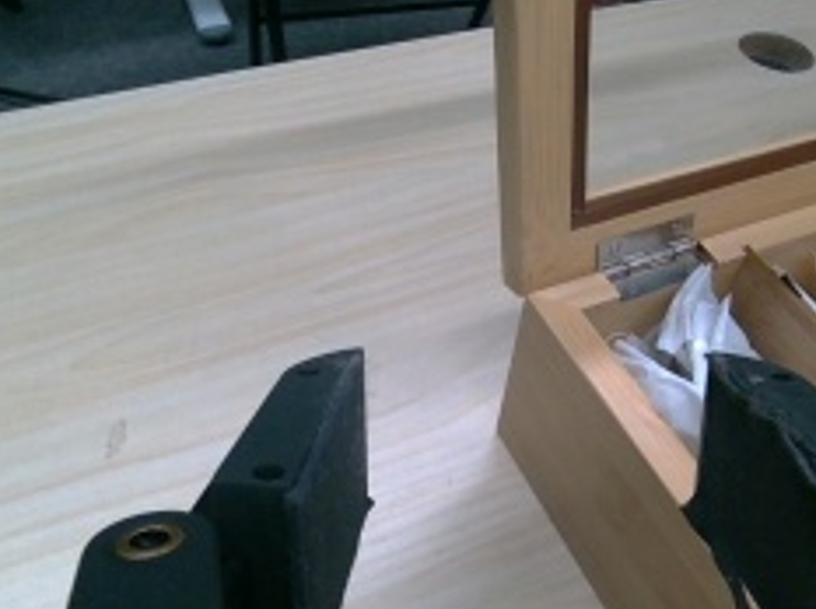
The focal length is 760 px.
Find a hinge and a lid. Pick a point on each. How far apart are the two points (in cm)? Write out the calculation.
Hinge: pixel (646, 260), depth ≈ 24.4 cm
Lid: pixel (660, 138), depth ≈ 24.8 cm
Gap across the image ≈ 4.1 cm
Depth gap = 24.8 - 24.4 = 0.4 cm
Total distance = √(gap across the image² + depth gap²) = √(4.1² + 0.4²) = 4.1 cm
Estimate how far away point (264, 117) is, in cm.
39.8
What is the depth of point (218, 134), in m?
0.39
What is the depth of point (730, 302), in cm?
24.4
